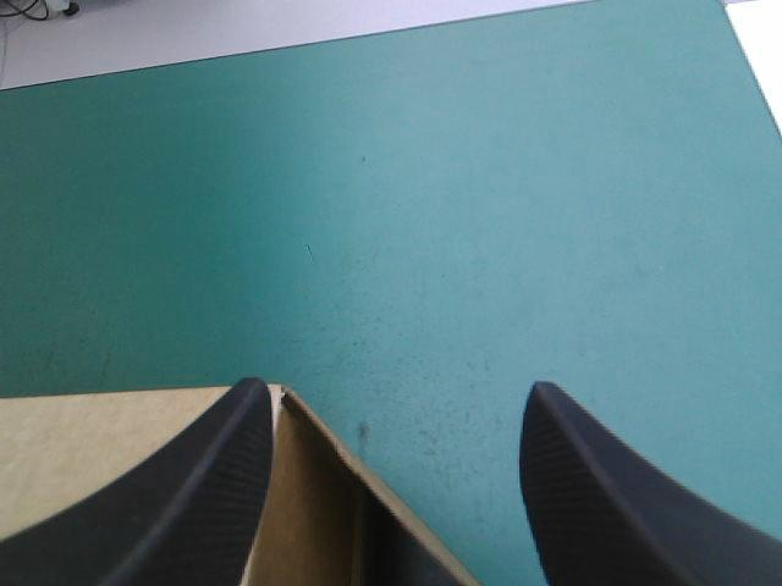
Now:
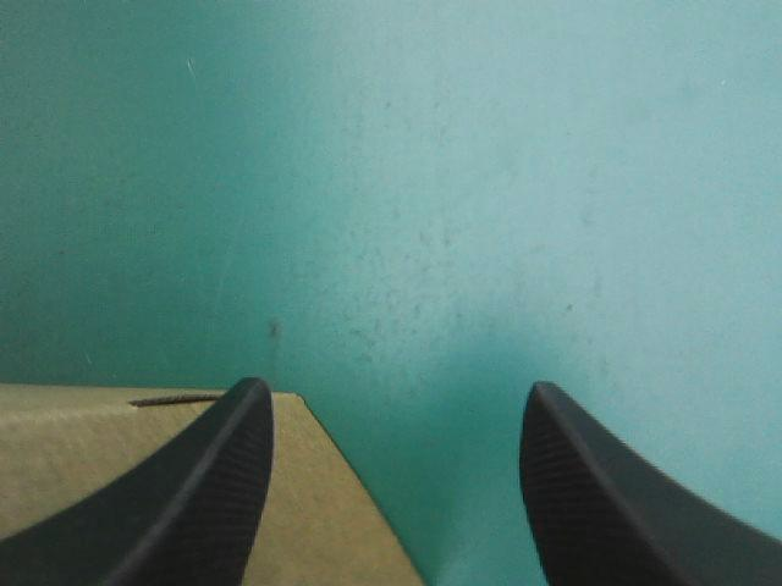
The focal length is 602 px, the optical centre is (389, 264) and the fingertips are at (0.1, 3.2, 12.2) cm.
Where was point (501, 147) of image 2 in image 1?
[522, 305]
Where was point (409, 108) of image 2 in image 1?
[458, 278]
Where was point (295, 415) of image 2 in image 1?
[384, 487]
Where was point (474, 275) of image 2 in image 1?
[508, 391]
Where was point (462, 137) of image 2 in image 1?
[494, 299]
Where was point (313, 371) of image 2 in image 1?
[392, 462]
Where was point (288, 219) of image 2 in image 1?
[373, 351]
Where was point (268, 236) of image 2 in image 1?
[358, 363]
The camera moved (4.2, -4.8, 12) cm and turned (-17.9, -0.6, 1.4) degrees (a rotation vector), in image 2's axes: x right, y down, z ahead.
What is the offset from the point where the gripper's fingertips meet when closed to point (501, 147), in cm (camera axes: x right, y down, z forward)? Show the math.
In image 1: (522, 305)
Lens distortion: small
Without the rotation = (522, 305) rotated by (17.9, 0.6, -1.4) degrees = (531, 110)
Shift in y = 110 − 147 = -37 px
Pixels from centre = 110 − 264 = -154 px
Depth = (focal length × move down − pixels from centre × move ahead) / shift = (602 × (-4.8) − (-154) × 12) / (-37) = (-2889.6 − (-1848)) / (-37) = -1041.6 / (-37) = 28.2 cm
Right of the camera = (x − centre x) × depth / focal length = (501 − 389) × 28.2 / 602 = 5.2 cm
Down from the camera = (y − centre y) × depth / focal length = (147 − 264) × 28.2 / 602 = -5.5 cm
Offset = (right, down, depth) − fingertips = (5.2, -5.5, 28.2) − (0.1, 3.2, 12.2) = (5.1, -8.7, 16.0) cm
Between the fingers? no
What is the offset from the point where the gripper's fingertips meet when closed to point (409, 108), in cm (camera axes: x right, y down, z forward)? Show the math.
In image 1: (458, 278)
Lens distortion: small
Without the rotation = (458, 278) rotated by (17.9, 0.6, -1.4) degrees = (466, 83)
Shift in x = 466 − 409 = 57 px
Pixels from centre = 466 − 389 = 77 px
Depth = (focal length × move right − pixels from centre × move ahead) / shift = (602 × 4.2 − 77 × 12) / 57 = (2528.4 − 924) / 57 = 1604.4 / 57 = 28.1 cm
Right of the camera = (x − centre x) × depth / focal length = (409 − 389) × 28.1 / 602 = 0.9 cm
Down from the camera = (y − centre y) × depth / focal length = (108 − 264) × 28.1 / 602 = -7.3 cm
Offset = (right, down, depth) − fingertips = (0.9, -7.3, 28.1) − (0.1, 3.2, 12.2) = (0.8, -10.5, 15.9) cm
Between the fingers? no
